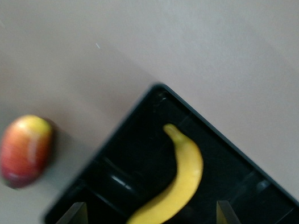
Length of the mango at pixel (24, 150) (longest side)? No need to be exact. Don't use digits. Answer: Eleven centimetres
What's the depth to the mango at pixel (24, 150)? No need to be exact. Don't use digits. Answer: Thirty-two centimetres
